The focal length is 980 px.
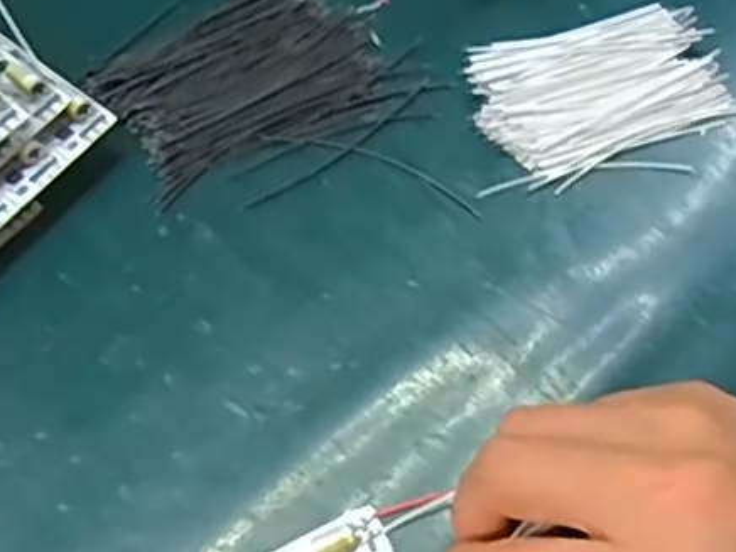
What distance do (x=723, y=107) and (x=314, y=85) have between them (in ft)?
0.506

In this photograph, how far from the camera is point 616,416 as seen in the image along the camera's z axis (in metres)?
0.252

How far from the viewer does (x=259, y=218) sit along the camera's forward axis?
352mm

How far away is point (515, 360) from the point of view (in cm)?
32.4

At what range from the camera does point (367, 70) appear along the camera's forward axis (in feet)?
1.221

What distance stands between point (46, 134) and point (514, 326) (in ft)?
0.561

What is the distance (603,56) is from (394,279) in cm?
11.8

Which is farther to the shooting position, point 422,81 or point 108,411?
point 422,81

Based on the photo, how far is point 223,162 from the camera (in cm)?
36.0

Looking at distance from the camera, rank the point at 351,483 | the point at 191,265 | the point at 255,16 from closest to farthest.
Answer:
1. the point at 351,483
2. the point at 191,265
3. the point at 255,16

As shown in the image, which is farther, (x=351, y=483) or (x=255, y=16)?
(x=255, y=16)

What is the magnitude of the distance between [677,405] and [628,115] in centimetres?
14.5

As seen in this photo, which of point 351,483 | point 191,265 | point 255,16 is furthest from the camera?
point 255,16

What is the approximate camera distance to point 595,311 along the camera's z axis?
330 mm

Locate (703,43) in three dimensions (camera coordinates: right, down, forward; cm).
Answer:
(12.9, -9.0, 36.4)

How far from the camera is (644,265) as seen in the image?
0.337 m

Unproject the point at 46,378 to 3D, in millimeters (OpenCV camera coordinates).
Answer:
(-104, 33, 331)

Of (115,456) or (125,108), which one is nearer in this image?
(115,456)

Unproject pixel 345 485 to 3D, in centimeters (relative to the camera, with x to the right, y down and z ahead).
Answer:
(-0.7, 6.5, 31.1)

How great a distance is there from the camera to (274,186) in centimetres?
35.6

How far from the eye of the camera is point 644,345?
1.063 feet

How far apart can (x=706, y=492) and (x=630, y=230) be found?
136 mm

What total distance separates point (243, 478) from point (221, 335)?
4.9cm
